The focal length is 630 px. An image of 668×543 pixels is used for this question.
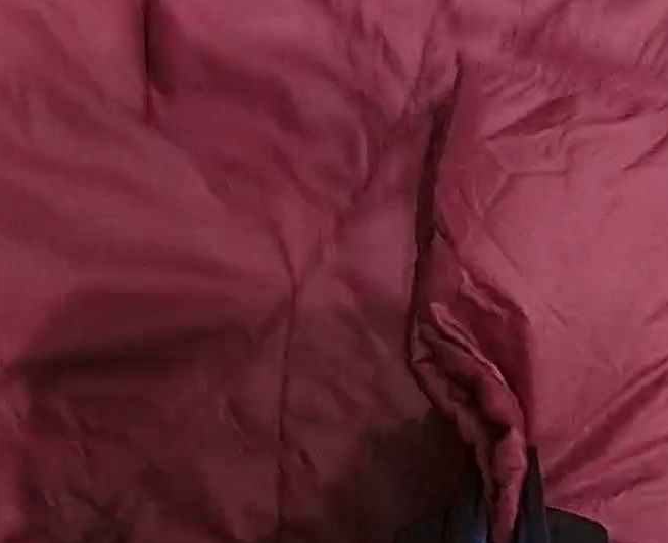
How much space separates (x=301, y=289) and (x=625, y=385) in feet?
0.211

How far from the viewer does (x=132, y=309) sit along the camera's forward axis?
117mm

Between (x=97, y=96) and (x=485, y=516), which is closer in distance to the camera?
(x=485, y=516)

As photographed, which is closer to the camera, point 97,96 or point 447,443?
point 447,443

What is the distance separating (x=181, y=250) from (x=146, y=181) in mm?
18

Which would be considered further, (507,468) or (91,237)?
(91,237)

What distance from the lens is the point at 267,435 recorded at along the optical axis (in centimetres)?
11.2

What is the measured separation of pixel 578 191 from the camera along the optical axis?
11.9 cm

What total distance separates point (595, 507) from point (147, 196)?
0.106m

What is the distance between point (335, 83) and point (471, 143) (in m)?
0.033

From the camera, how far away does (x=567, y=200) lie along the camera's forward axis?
0.388 ft

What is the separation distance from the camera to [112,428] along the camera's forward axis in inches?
4.53

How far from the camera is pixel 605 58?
0.134 metres

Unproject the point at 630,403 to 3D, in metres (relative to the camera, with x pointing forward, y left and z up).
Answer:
(0.105, -0.054, -0.025)

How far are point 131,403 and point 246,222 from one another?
0.042 meters

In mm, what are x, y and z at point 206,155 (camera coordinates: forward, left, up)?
(132, 28, 24)

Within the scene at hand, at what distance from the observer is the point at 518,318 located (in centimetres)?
10.9

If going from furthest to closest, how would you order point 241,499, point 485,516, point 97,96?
point 97,96
point 241,499
point 485,516

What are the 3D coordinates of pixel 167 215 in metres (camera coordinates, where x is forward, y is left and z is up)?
(0.124, 0.034, 0.011)

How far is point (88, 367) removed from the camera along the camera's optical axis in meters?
0.116

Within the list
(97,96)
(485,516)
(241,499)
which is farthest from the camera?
(97,96)

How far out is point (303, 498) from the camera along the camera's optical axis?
0.348 ft

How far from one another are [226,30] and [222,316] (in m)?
0.065
